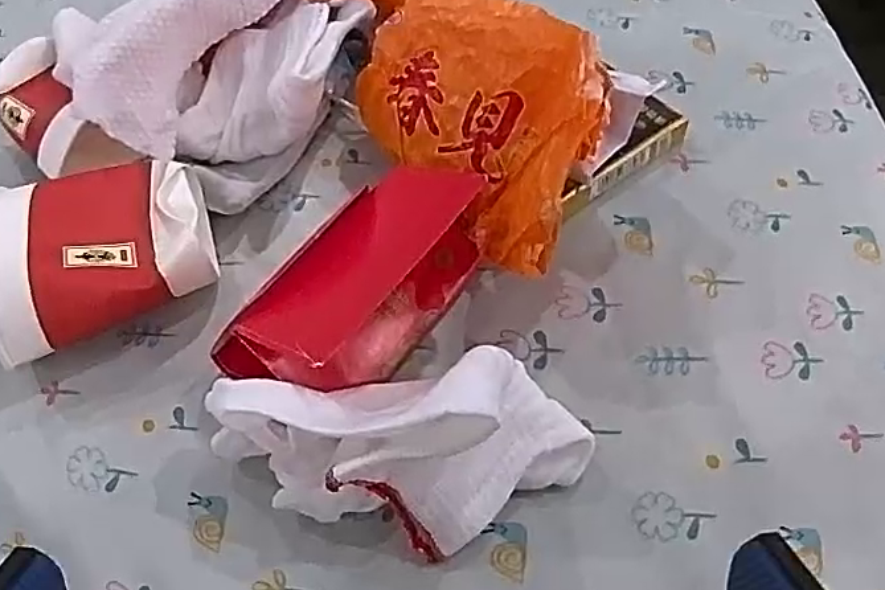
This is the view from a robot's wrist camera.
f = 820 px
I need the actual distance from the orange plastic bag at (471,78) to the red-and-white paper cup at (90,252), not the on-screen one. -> 6.0 in.
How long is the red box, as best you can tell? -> 3.7 in.
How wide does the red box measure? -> 2.0 in.
